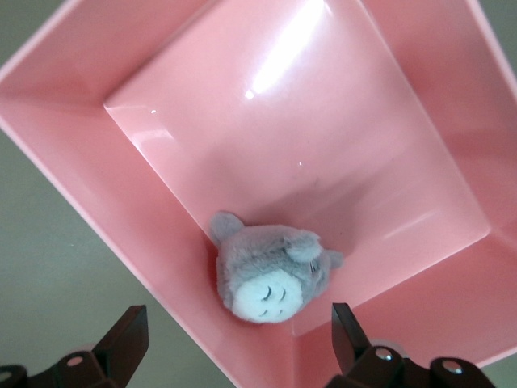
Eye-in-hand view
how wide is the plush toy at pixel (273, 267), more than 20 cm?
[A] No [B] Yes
A
